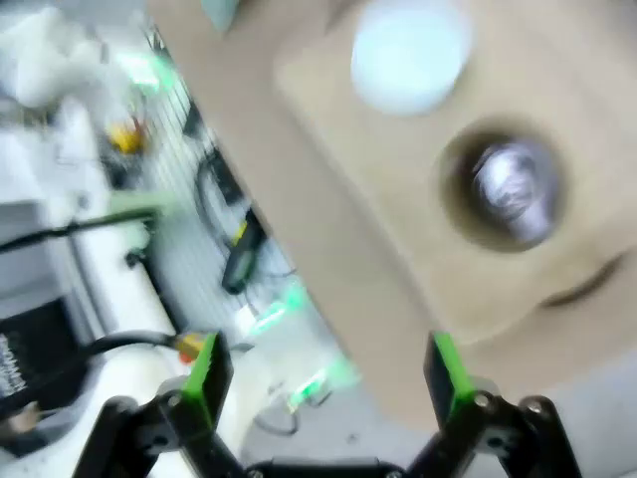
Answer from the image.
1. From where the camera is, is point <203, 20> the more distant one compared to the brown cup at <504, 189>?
Yes.
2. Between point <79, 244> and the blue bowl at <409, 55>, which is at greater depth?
Point <79, 244>.
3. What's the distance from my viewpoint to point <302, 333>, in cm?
64.2 centimetres.
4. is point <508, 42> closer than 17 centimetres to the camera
No.
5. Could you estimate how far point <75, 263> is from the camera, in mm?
1127 millimetres.
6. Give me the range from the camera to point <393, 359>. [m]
0.441 metres.
